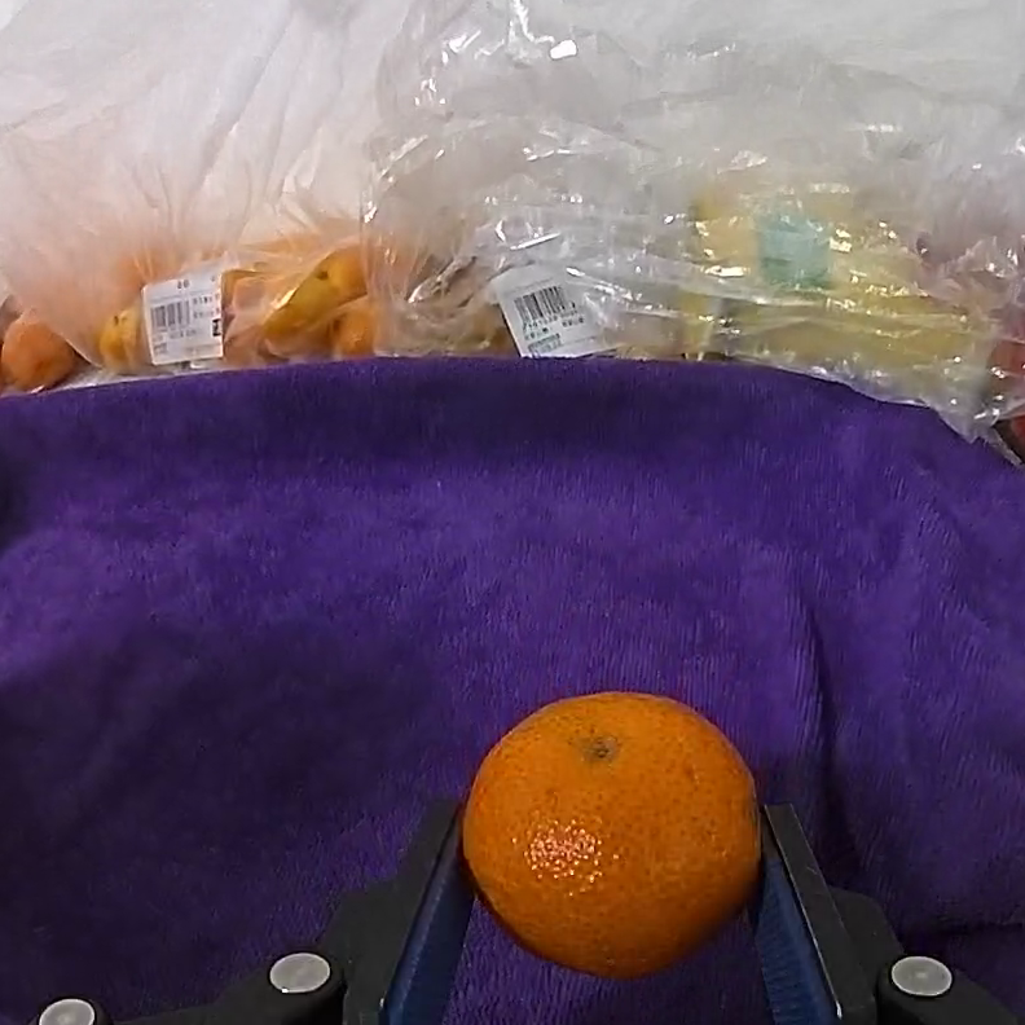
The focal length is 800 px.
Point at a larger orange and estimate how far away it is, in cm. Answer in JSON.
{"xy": [612, 825], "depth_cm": 9.5}
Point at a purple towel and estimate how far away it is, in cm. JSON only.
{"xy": [254, 614], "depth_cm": 19.9}
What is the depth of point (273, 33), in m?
0.171
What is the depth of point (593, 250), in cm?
21.0
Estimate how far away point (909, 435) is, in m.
0.195
